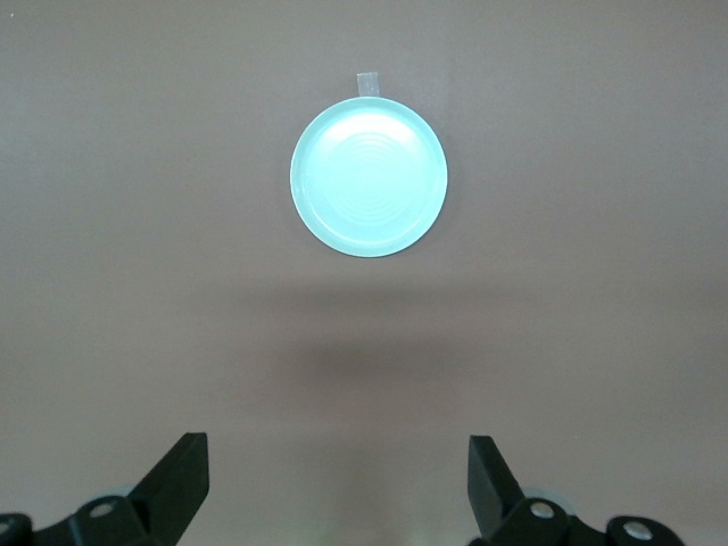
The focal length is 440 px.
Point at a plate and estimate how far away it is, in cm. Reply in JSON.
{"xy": [367, 164], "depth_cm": 52.4}
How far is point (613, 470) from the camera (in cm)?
60.5
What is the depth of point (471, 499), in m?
0.144
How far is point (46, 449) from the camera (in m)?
0.635
